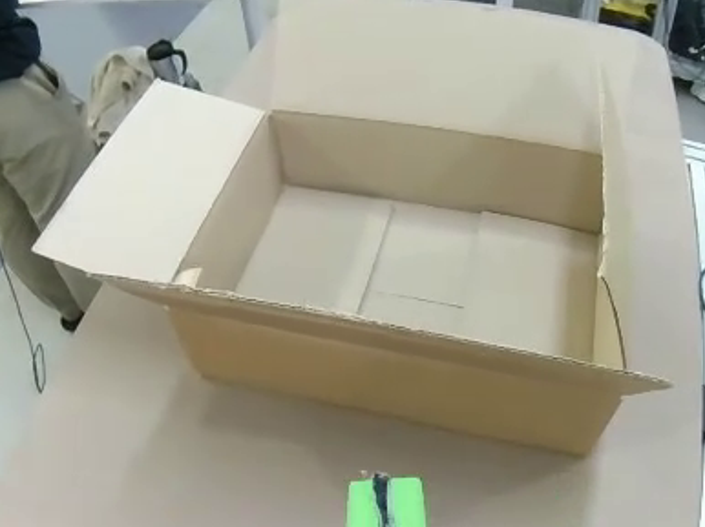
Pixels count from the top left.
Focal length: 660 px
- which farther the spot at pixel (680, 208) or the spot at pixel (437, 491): spot at pixel (680, 208)
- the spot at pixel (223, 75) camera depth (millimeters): 2460
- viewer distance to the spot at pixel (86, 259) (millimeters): 505
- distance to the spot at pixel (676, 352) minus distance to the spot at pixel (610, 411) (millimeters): 120
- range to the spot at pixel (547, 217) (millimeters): 669
